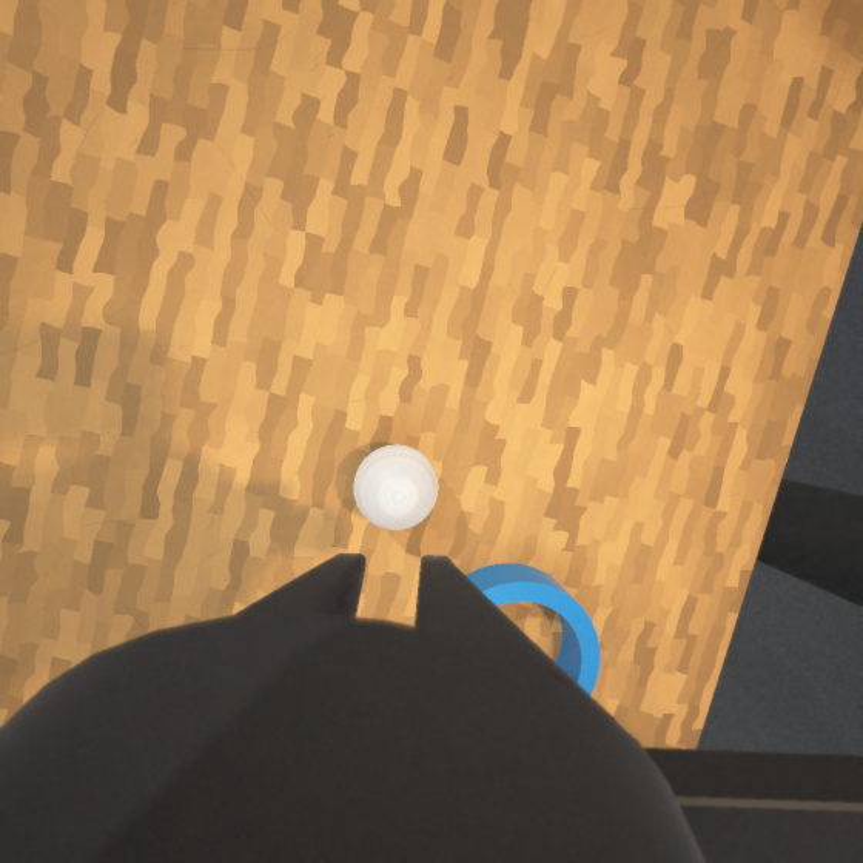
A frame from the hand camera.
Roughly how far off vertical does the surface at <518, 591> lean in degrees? 89
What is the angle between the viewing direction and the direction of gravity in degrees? 9
